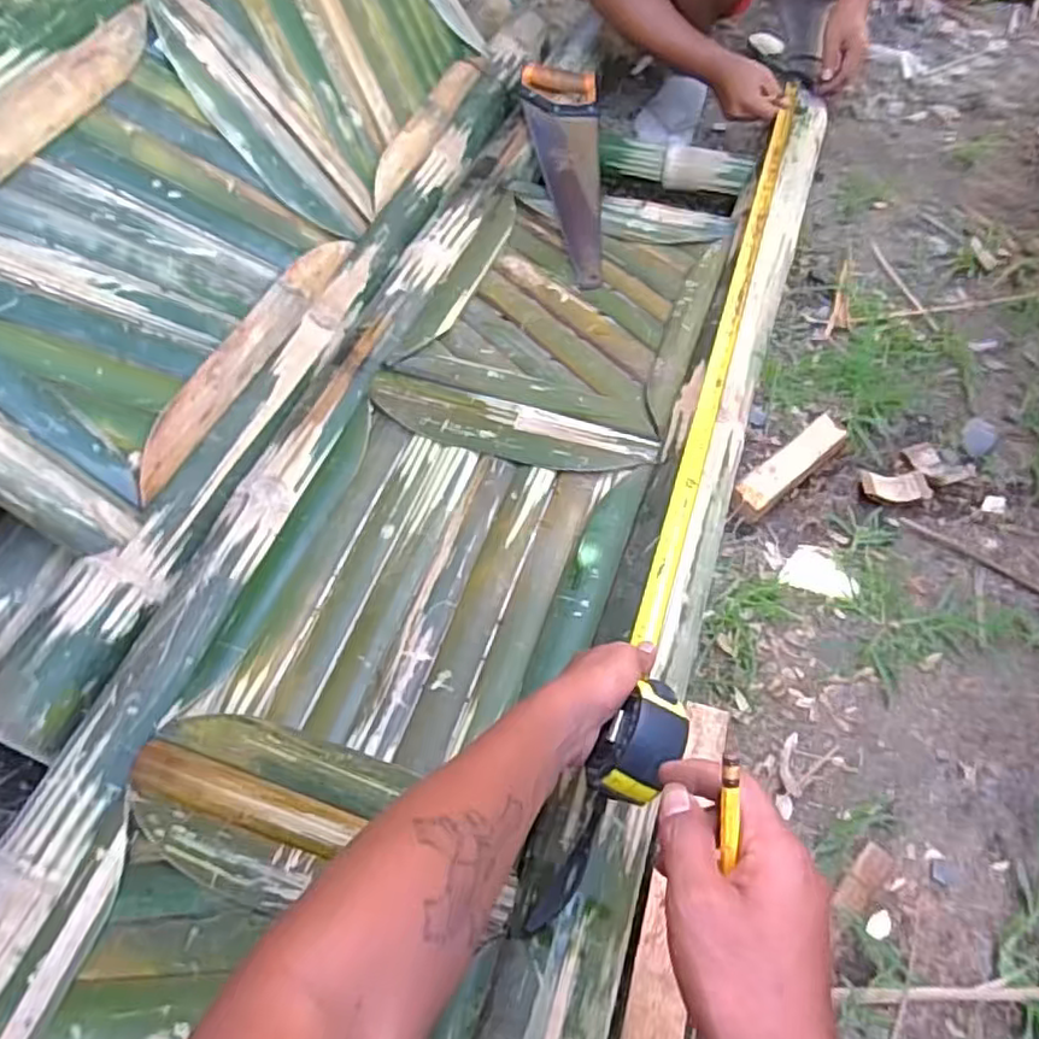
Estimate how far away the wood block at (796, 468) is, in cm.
91.3
